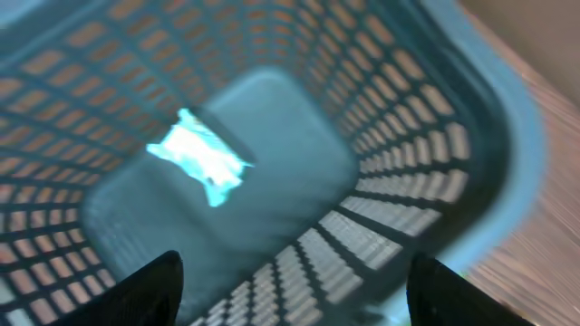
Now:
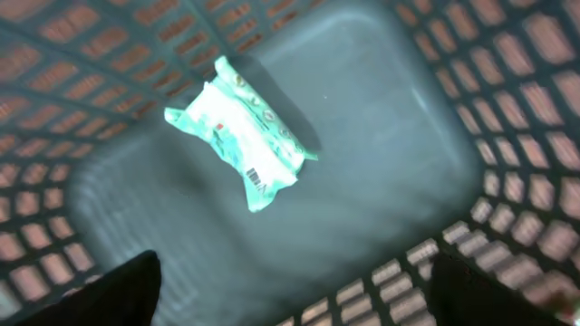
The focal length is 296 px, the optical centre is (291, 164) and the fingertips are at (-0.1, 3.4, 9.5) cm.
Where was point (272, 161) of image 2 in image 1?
[222, 169]
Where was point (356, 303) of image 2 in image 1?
[287, 260]
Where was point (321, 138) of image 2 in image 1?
[255, 154]
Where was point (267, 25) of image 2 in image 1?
[211, 87]
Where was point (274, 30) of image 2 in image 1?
[216, 89]
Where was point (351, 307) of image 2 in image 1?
[285, 266]
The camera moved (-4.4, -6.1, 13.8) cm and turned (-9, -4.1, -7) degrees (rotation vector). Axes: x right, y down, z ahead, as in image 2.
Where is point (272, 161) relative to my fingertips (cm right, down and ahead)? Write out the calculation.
In image 1: (222, 169)
Lens distortion: small
Corrected for the turn = (222, 169) rotated by (9, 4.1, 7) degrees = (246, 115)
Shift in y = 115 − 161 = -46 px
Pixels from centre = 115 − 164 = -49 px
Depth = (focal length × move down − pixels from centre × move ahead) / shift = (296 × (-6.1) − (-49) × 13.8) / (-46) = (-1805.6 − (-676.2)) / (-46) = -1129.4 / (-46) = 24.6 cm
Right of the camera = (x − centre x) × depth / focal length = (272 − 291) × 24.6 / 296 = -1.6 cm
Down from the camera = (y − centre y) × depth / focal length = (161 − 164) × 24.6 / 296 = -0.2 cm
Offset = (right, down, depth) − fingertips = (-1.6, -0.2, 24.6) − (-0.1, 3.4, 9.5) = (-1.5, -3.6, 15.1) cm
Between the fingers? no
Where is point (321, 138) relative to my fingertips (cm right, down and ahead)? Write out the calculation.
In image 1: (255, 154)
Lens distortion: small
Corrected for the turn = (255, 154) rotated by (9, 4.1, 7) degrees = (280, 104)
Shift in x = 280 − 321 = -41 px
Pixels from centre = 280 − 291 = -11 px
Depth = (focal length × move right − pixels from centre × move ahead) / shift = (296 × (-4.4) − (-11) × 13.8) / (-41) = (-1302.4 − (-151.8)) / (-41) = -1150.6 / (-41) = 28.1 cm
Right of the camera = (x − centre x) × depth / focal length = (321 − 291) × 28.1 / 296 = 2.8 cm
Down from the camera = (y − centre y) × depth / focal length = (138 − 164) × 28.1 / 296 = -2.5 cm
Offset = (right, down, depth) − fingertips = (2.8, -2.5, 28.1) − (-0.1, 3.4, 9.5) = (2.9, -5.9, 18.6) cm
Between the fingers? no
